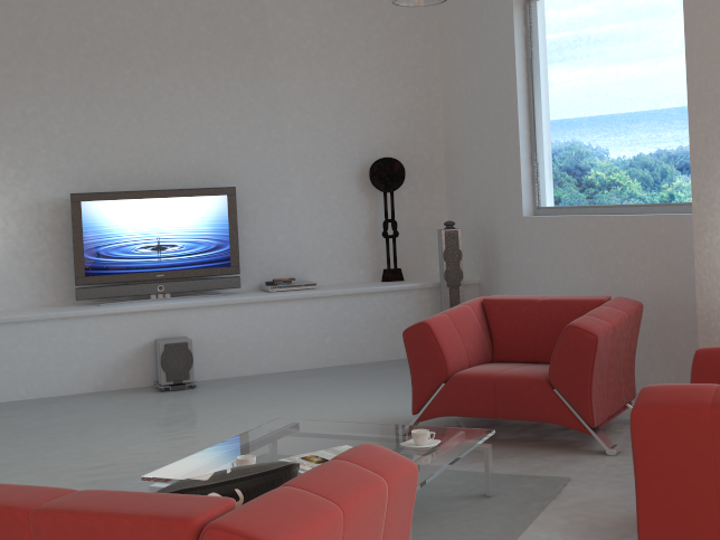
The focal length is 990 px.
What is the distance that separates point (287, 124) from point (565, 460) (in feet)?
15.5

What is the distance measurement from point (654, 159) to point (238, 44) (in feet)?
12.9

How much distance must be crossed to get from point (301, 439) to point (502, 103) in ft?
14.6

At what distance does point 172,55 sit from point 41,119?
122cm

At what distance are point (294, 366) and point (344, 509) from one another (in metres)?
6.09

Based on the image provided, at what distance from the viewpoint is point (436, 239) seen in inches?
370

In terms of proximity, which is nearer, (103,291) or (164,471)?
(164,471)

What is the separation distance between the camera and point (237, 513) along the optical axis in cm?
209

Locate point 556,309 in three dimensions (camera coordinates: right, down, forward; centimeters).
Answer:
(118, 23, 594)

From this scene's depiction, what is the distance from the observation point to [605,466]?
4.95 m

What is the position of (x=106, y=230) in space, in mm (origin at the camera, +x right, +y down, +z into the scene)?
(-2076, -324, 8172)

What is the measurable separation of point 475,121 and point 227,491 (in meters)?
6.67

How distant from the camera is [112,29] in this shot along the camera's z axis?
27.4 feet

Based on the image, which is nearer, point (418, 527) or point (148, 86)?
point (418, 527)

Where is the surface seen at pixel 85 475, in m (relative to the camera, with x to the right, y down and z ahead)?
(-1.45, 1.08, 5.33)

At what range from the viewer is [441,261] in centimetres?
852

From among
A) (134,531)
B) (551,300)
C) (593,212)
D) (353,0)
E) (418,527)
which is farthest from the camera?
(353,0)

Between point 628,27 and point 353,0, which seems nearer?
point 628,27

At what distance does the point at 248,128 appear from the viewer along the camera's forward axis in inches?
345

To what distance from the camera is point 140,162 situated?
8466mm

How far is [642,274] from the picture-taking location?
6.53 m

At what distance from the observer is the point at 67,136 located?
8266 millimetres

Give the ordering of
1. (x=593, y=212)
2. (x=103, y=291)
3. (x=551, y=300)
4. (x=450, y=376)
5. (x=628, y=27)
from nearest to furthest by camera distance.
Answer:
(x=450, y=376)
(x=551, y=300)
(x=628, y=27)
(x=593, y=212)
(x=103, y=291)
